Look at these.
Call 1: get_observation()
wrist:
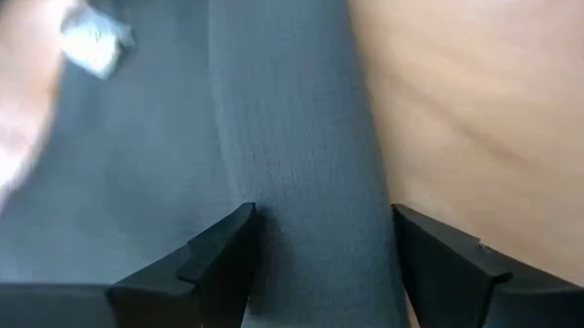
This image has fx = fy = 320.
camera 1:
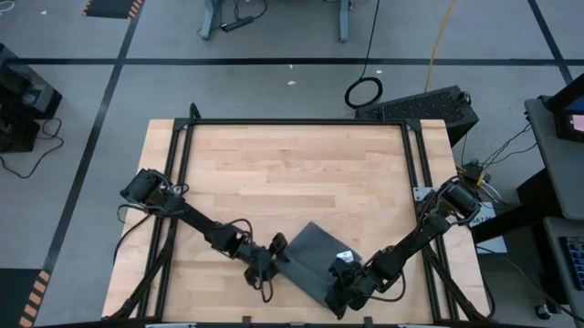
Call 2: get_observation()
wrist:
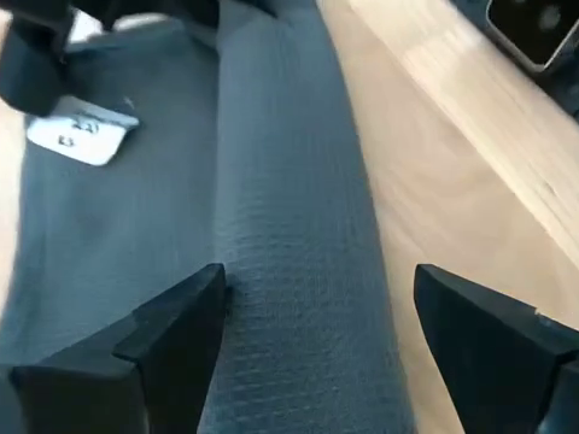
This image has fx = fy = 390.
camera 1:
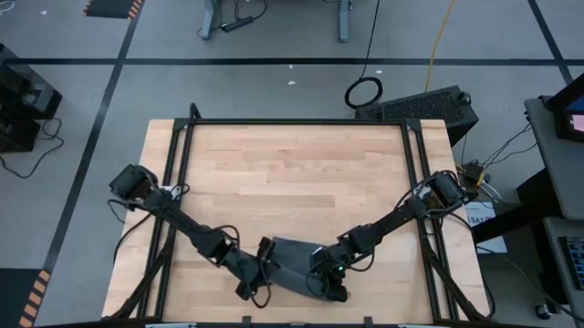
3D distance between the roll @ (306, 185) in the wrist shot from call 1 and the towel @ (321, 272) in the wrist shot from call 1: 3.1 cm
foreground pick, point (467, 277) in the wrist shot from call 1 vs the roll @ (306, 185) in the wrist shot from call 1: point (467, 277) in the wrist shot from call 1
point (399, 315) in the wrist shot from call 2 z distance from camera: 15.8 cm
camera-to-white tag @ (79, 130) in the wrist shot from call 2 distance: 19.6 cm
